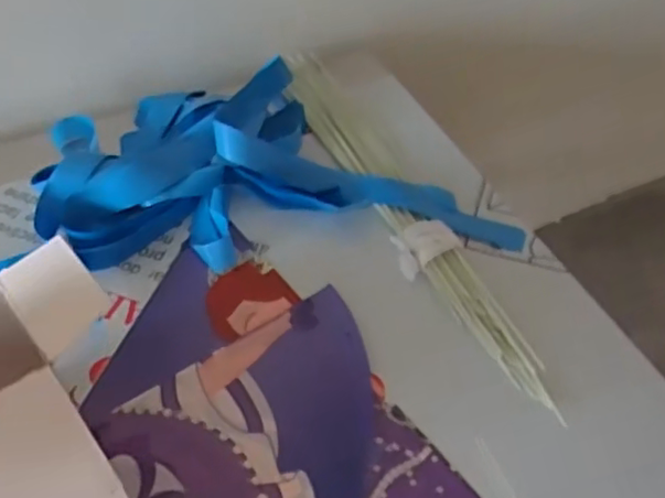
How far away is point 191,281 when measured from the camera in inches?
20.99

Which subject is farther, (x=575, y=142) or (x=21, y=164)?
(x=575, y=142)

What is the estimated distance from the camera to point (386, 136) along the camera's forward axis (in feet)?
2.079

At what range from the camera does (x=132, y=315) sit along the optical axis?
1.684 feet

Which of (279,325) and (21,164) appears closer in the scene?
(279,325)

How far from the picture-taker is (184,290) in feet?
1.733

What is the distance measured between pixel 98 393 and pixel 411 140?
344mm

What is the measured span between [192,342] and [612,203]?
1.017 m

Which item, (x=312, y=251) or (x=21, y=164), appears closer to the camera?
(x=312, y=251)

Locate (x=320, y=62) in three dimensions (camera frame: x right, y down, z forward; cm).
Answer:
(-1.3, -19.8, 73.1)

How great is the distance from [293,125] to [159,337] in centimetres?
23.3

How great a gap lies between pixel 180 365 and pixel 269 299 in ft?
0.273

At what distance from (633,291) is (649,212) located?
15.1 centimetres

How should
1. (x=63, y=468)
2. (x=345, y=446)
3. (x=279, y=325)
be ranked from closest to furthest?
(x=63, y=468)
(x=345, y=446)
(x=279, y=325)

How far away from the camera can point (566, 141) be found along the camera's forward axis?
121.6cm

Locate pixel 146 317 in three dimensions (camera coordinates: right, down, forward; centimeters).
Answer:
(-13.8, 5.1, 51.1)

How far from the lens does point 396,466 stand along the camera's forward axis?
43.2 cm

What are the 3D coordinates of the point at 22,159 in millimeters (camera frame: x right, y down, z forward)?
(-284, -82, 634)

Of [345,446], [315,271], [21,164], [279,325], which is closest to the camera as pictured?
[345,446]

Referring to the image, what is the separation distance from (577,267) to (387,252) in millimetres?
851

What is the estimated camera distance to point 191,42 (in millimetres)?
691

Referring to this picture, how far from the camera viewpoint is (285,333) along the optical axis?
1.641 feet

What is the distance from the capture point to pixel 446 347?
504 mm
